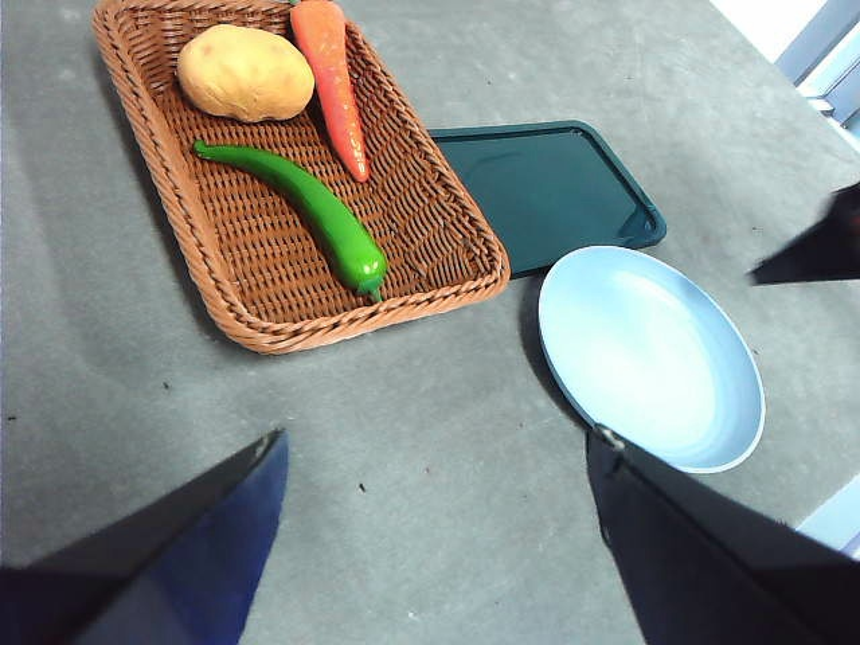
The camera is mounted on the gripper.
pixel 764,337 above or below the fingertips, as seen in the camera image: above
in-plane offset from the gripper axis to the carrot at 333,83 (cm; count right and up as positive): -7.9, 7.9
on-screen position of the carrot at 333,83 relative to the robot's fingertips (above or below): above
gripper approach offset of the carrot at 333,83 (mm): 373
